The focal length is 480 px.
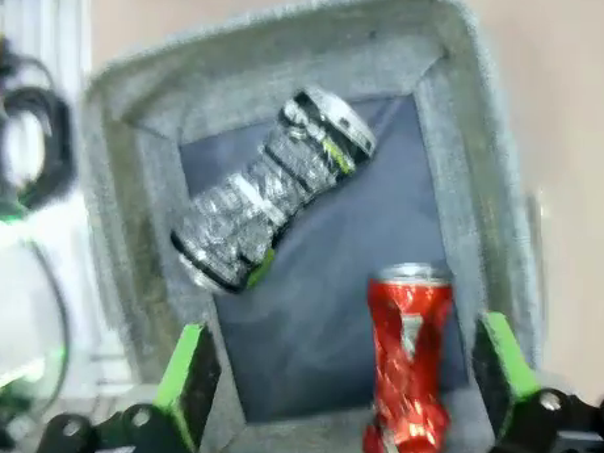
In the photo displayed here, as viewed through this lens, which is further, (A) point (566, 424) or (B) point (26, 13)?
(B) point (26, 13)

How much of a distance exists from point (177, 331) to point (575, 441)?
0.270 m

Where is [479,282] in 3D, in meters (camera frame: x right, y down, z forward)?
(0.116, 0.038, 0.297)

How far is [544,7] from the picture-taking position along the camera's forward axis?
0.284 m

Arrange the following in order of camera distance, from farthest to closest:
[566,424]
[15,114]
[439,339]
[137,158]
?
1. [15,114]
2. [137,158]
3. [439,339]
4. [566,424]

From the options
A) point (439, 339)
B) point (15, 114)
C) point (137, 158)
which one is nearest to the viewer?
point (439, 339)

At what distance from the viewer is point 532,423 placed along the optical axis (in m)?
0.095

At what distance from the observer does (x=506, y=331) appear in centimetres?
12.9

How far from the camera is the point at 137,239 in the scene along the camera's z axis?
285 mm

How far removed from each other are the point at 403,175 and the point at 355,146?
44 mm

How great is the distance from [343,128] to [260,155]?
0.055m

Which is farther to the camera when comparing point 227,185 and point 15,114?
point 15,114

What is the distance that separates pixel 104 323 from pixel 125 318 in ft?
0.867

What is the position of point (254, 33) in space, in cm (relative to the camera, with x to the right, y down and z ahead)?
(-2.7, -10.3, 24.1)

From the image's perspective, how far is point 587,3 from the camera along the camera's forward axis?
280 millimetres

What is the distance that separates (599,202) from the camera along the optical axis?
0.293 metres

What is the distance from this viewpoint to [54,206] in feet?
1.547

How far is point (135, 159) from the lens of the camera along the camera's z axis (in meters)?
0.301

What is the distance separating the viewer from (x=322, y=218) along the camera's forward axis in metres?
0.309

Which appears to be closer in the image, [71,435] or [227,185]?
[71,435]

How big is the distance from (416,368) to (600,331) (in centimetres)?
15.8

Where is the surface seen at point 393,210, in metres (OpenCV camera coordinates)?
(0.058, -0.010, 0.303)

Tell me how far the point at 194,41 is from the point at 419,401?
0.781 ft
